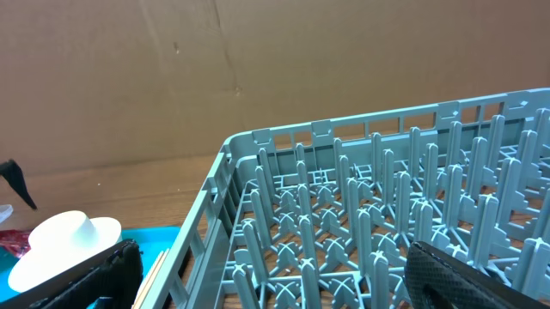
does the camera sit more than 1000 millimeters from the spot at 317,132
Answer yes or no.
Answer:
No.
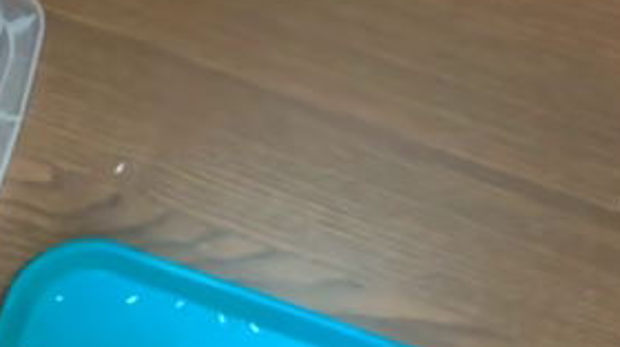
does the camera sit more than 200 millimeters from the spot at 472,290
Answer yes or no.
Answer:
Yes.
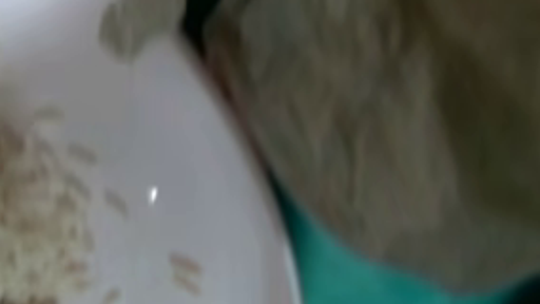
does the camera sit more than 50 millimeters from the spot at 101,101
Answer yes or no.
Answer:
Yes.
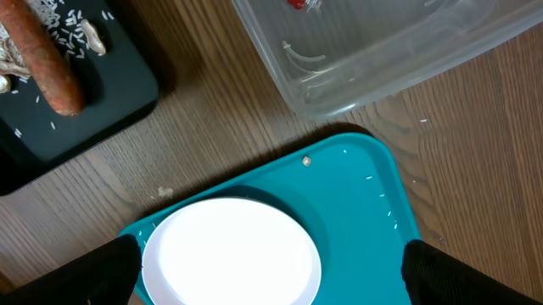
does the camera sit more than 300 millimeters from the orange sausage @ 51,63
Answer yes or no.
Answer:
No.
